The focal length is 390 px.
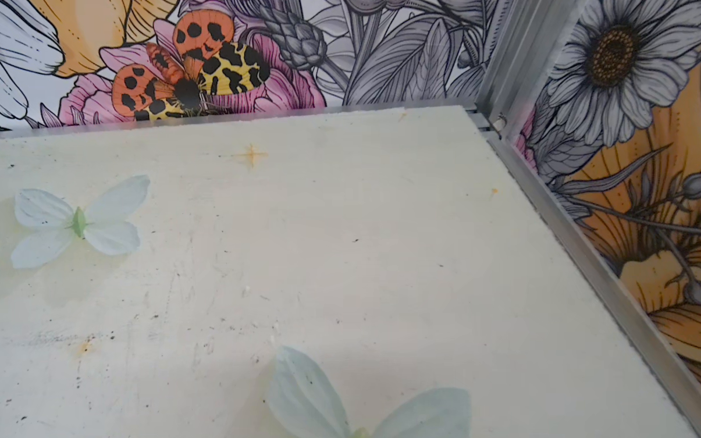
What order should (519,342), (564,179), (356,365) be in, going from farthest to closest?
(564,179)
(519,342)
(356,365)

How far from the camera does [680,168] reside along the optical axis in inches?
12.68

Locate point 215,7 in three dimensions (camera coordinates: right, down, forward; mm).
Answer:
(-117, -165, 345)

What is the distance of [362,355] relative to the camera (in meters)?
0.218

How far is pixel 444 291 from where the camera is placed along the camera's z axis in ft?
0.851

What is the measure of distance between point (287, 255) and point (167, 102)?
0.226m

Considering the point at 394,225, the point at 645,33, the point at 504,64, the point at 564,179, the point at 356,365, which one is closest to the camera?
the point at 356,365

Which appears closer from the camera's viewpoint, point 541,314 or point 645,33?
point 541,314

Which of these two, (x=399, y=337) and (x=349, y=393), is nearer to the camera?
(x=349, y=393)

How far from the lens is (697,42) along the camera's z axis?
12.54 inches

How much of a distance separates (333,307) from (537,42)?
0.310 metres

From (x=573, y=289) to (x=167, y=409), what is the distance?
0.251 metres

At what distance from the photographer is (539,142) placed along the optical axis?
440 millimetres

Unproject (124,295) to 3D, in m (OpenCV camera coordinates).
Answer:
(-0.141, 0.044, 0.216)

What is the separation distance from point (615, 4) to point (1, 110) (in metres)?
0.523

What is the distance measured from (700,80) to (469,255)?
167 millimetres

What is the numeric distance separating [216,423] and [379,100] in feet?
1.158

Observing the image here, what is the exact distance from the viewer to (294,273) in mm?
251

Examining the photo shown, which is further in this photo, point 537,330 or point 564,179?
point 564,179

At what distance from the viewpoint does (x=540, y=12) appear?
41.2cm

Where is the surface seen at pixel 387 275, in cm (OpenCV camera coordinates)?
(2.1, 3.6, 26.1)

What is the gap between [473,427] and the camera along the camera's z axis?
0.657 feet

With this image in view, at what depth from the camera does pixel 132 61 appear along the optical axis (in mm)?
346
